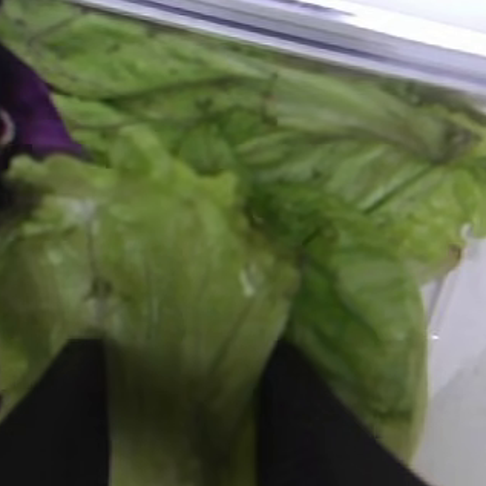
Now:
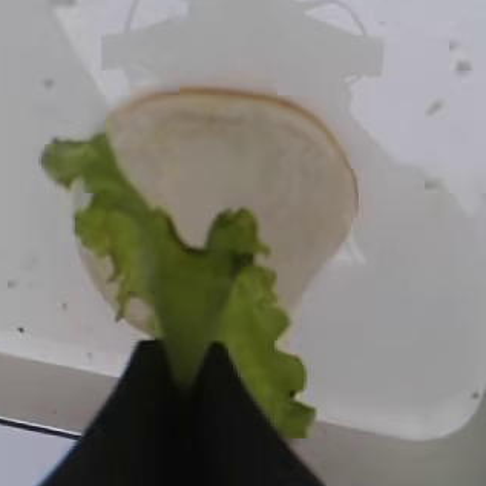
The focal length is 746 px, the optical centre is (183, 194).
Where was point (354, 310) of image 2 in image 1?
out of view
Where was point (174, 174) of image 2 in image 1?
out of view
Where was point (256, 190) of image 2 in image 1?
out of view
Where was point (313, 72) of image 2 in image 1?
out of view
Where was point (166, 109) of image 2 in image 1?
out of view
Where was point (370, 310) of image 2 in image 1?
out of view
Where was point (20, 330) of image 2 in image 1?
out of view
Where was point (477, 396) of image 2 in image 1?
out of view
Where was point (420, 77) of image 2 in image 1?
out of view
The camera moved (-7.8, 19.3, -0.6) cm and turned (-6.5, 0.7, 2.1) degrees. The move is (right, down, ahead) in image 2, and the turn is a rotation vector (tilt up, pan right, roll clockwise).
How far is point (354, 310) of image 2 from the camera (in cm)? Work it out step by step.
Same point in image 1: out of view, so can't triangulate
Estimated depth ≈ 25.4 cm
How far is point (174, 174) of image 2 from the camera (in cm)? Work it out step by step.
Same point in image 1: out of view, so can't triangulate
Estimated depth ≈ 23.2 cm
